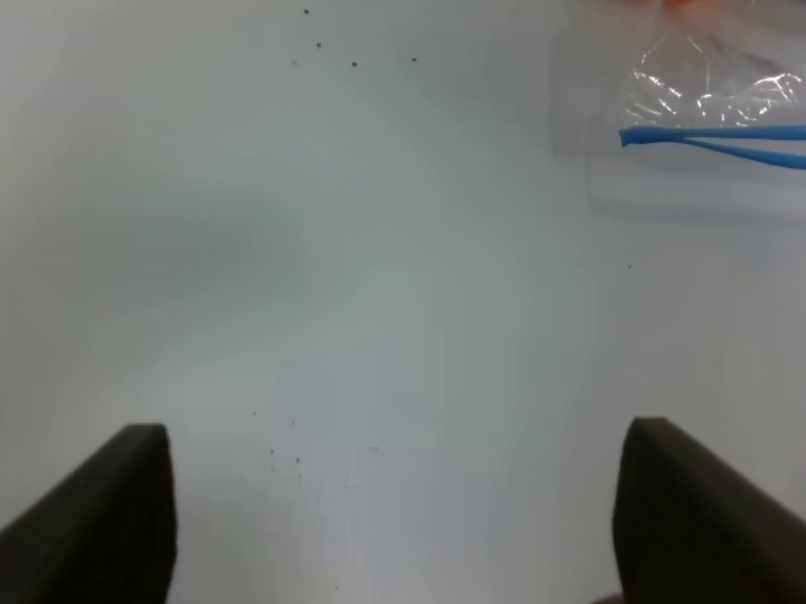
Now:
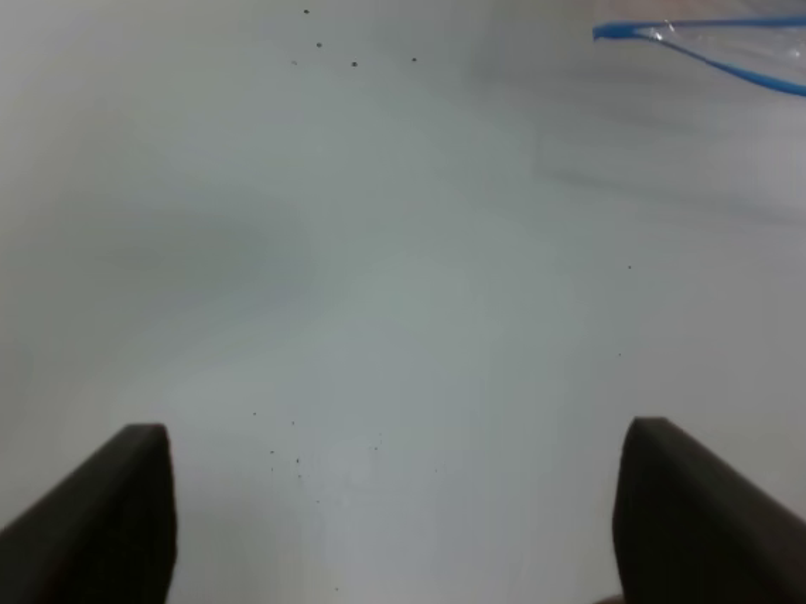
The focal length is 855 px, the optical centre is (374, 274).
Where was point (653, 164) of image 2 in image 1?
[654, 165]
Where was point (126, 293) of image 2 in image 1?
[125, 292]
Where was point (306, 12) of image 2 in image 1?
[306, 12]
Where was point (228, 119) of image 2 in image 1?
[228, 119]
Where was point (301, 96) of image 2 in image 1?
[302, 96]
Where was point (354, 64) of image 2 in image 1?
[354, 63]
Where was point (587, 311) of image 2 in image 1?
[587, 312]
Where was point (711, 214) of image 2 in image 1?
[712, 215]
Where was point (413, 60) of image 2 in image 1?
[413, 60]
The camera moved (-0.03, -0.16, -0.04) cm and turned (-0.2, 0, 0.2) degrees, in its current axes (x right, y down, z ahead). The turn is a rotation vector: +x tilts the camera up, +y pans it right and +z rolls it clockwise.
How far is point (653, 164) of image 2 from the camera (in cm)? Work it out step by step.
In image 1: (654, 165)
Lens distortion: small
Without the rotation = (654, 165) rotated by (0.2, 0, -0.2) degrees = (654, 161)
Shift in y = 161 − 164 = -3 px, too small to triangulate
Depth ≈ 46.0 cm
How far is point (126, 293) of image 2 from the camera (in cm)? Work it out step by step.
In image 1: (125, 292)
Lens distortion: small
Without the rotation = (125, 292) rotated by (0.2, 0, -0.2) degrees = (125, 290)
Shift in y = 290 − 293 = -3 px, too small to triangulate
Depth ≈ 39.6 cm
